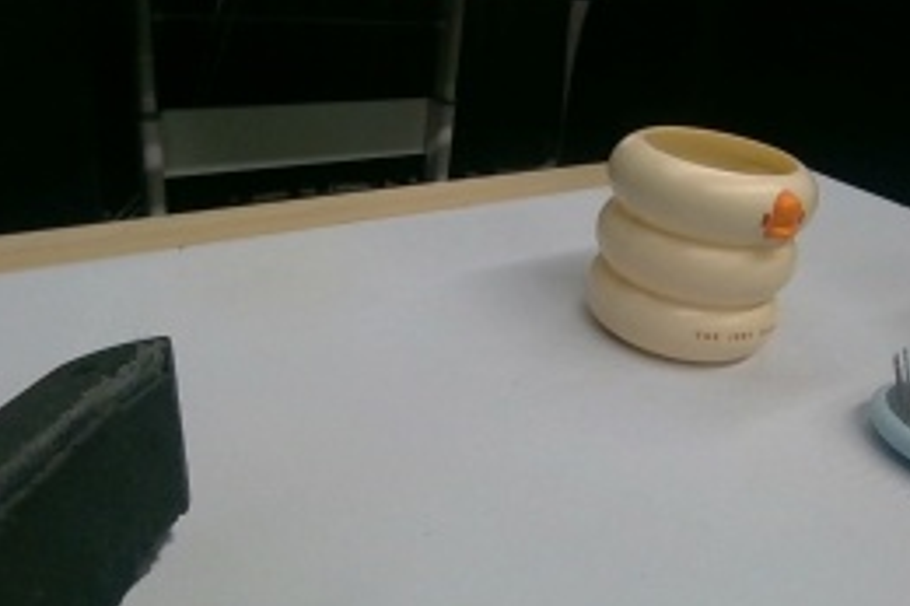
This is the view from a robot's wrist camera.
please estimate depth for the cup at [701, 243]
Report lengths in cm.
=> Roughly 35.4 cm.
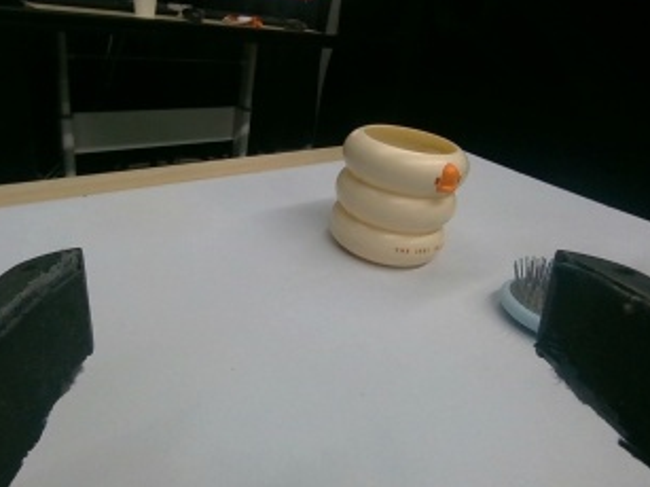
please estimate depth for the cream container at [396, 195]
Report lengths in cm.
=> Roughly 35.8 cm.
